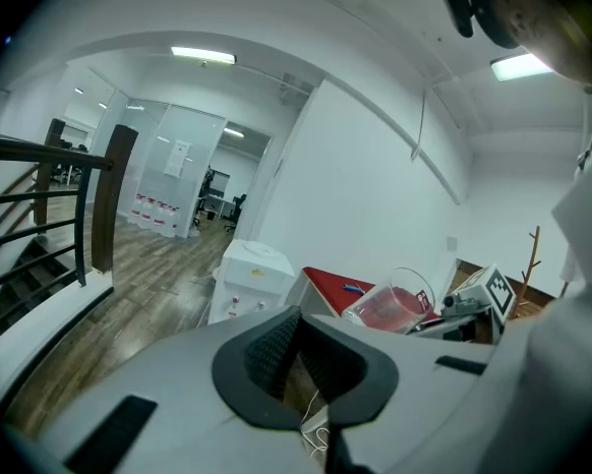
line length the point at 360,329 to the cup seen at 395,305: 0.3 ft.
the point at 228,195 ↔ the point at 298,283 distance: 13.7 ft.
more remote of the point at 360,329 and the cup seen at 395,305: The cup seen at 395,305.
